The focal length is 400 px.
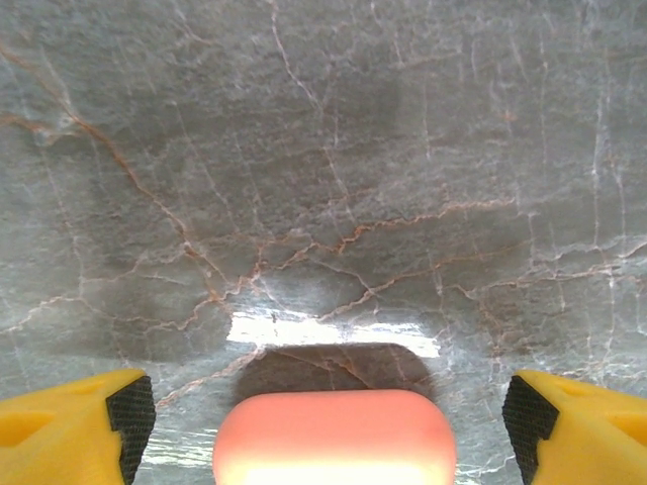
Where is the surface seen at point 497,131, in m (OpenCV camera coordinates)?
(0.037, -0.023, 0.084)

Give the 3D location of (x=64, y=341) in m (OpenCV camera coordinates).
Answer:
(-0.068, 0.026, 0.101)

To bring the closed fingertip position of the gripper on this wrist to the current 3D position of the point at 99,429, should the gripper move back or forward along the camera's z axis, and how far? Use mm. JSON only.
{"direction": "back", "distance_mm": 20}

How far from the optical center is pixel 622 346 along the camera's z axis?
4.00 inches

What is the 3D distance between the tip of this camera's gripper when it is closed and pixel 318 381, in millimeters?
13

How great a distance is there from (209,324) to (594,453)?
0.08m

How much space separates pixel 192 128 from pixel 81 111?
0.078 feet

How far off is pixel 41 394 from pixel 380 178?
81 mm

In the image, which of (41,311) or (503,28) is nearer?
(503,28)

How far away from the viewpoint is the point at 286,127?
0.08 metres

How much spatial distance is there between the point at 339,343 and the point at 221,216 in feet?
0.14

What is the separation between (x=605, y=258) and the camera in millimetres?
94

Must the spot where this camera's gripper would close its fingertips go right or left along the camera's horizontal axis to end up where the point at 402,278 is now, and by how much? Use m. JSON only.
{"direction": "right", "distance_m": 0.018}

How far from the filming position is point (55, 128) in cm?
8.4

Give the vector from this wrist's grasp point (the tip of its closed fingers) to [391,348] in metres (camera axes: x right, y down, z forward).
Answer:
(0.016, -0.007, 0.009)

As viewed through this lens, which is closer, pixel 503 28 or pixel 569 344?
pixel 503 28

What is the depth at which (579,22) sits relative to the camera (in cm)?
7.8

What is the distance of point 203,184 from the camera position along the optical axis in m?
0.09

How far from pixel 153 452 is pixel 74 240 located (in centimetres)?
6.6

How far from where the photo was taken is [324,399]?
9.7 centimetres

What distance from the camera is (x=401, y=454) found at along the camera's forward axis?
8.9cm

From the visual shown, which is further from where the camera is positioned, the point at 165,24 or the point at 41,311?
the point at 41,311

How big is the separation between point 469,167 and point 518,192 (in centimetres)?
1.3

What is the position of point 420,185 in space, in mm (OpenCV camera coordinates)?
(21, -12, 88)

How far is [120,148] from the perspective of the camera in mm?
86
